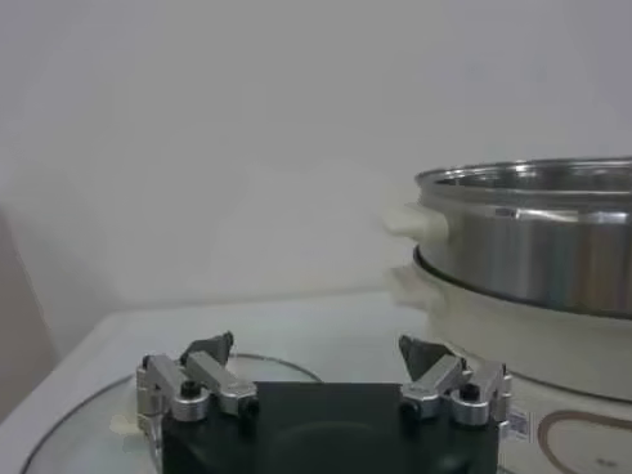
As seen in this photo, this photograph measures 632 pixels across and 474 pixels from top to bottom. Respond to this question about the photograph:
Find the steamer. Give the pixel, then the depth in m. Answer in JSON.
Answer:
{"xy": [583, 259], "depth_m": 0.262}

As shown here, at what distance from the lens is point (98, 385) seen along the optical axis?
0.494 meters

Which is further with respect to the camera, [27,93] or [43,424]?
[27,93]

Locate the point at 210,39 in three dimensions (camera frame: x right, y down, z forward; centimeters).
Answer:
(-15.7, -29.2, 62.6)

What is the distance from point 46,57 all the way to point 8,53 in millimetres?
57

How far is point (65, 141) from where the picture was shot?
2.125 feet

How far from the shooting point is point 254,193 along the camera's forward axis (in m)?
0.682

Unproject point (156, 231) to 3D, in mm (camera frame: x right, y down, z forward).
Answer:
(-263, -9, 688)

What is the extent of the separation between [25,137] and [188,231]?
0.289 meters

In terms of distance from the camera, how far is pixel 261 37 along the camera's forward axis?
24.81 inches

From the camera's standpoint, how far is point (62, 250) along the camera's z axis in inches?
27.17

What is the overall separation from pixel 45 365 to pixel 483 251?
2.573 feet

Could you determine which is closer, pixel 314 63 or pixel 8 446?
pixel 8 446

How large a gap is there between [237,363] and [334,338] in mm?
135

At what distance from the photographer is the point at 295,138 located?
665mm

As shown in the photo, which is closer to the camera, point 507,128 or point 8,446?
point 8,446

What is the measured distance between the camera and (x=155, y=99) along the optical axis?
640 millimetres

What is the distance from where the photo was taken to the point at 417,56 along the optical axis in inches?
25.67
